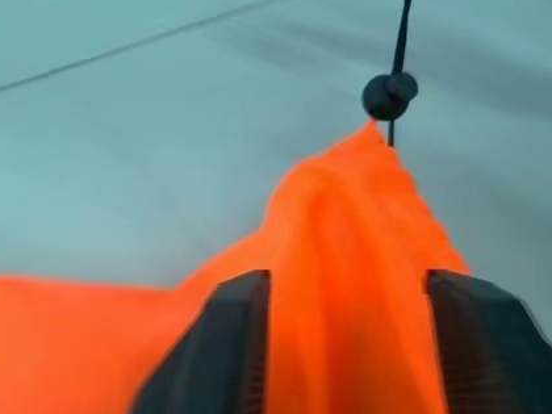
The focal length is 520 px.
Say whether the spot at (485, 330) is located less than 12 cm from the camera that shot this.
Yes
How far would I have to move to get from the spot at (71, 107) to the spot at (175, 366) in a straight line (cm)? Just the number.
23
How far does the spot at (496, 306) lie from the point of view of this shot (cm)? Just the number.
8
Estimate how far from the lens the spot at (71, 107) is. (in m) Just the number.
0.27
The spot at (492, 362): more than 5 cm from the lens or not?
Yes
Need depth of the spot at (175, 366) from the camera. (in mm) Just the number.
70
